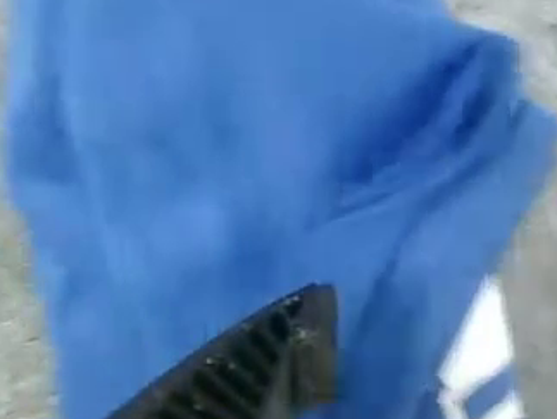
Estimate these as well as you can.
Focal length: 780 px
(1) So how far away from us is the spot at pixel (225, 300) in this picture?
Solution: The depth of the spot at pixel (225, 300) is 0.161 m.
(2) i need the depth for the spot at pixel (533, 295)
Solution: The spot at pixel (533, 295) is at a depth of 0.193 m.
(3) How far into the scene is the spot at pixel (552, 33), counting from the camera?
Solution: The range from the camera to the spot at pixel (552, 33) is 0.184 m.
(4) Distance of the spot at pixel (47, 11) from the lens?
Solution: The spot at pixel (47, 11) has a depth from the camera of 0.155 m.
